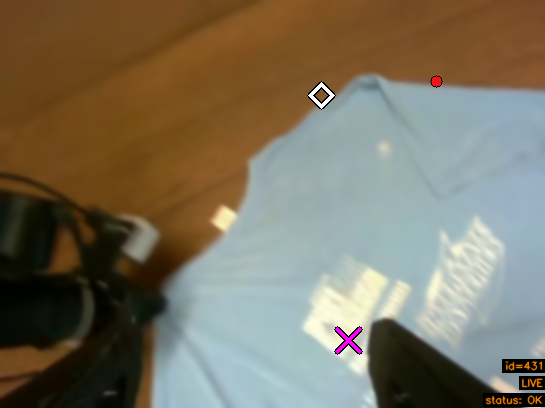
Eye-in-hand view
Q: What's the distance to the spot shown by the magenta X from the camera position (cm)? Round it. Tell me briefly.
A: Looks like 37 cm.
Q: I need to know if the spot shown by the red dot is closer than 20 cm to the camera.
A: No
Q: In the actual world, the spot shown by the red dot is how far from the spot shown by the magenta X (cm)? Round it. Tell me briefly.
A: About 31 cm apart.
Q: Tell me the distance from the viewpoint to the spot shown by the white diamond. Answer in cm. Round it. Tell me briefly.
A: Depth: 47 cm.
